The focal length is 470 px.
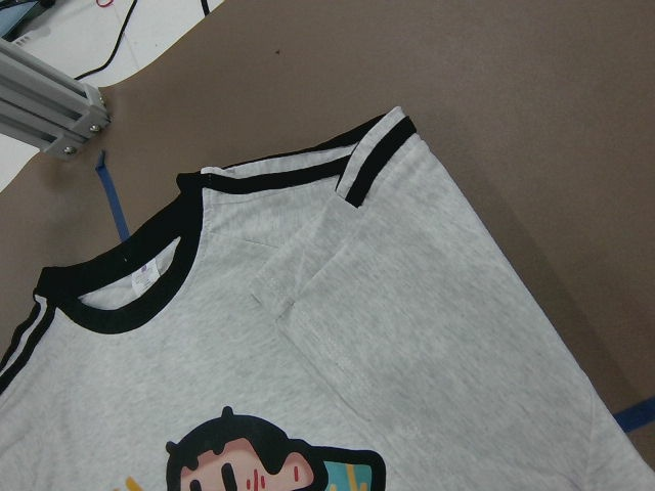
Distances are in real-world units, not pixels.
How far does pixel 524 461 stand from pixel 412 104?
0.221 metres

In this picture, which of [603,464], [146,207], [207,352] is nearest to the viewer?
[603,464]

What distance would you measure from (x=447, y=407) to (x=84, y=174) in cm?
36.0

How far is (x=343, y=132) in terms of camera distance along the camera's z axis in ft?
1.082

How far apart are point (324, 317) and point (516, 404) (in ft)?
0.392

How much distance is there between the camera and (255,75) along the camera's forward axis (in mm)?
370

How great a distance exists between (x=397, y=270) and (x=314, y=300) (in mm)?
58

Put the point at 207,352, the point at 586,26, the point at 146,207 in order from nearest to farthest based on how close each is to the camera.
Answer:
the point at 586,26, the point at 207,352, the point at 146,207

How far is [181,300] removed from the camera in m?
0.354

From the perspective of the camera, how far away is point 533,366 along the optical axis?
24.4 cm

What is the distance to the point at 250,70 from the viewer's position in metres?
0.373

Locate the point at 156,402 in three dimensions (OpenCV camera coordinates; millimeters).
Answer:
(-126, 116, 345)

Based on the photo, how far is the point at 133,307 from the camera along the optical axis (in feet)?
1.205

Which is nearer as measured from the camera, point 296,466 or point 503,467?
point 503,467

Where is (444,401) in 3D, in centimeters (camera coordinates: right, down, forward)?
(6.4, 8.7, 26.2)

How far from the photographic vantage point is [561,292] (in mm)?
258

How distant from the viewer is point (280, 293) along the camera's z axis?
31.5 centimetres

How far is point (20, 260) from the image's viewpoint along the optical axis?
43.7 centimetres

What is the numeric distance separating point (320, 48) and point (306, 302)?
0.188 meters

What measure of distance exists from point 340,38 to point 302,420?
26.8 centimetres

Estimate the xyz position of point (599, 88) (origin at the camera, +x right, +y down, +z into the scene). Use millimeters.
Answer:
(155, -89, 270)

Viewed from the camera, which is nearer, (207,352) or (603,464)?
(603,464)

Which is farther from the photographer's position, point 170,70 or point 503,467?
point 170,70
